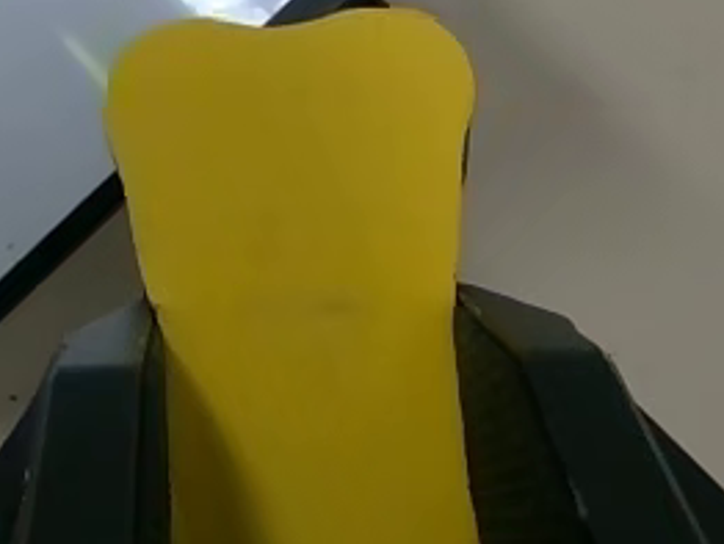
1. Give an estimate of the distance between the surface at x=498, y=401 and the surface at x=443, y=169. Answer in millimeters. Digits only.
24
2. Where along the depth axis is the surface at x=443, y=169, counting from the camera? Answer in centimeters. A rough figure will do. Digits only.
10
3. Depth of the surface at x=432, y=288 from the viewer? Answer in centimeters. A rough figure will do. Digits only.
10
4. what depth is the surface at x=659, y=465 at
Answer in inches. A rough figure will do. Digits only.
3
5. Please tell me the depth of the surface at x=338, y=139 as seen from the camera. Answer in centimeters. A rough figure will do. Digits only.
10
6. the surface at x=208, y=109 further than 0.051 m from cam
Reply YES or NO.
YES
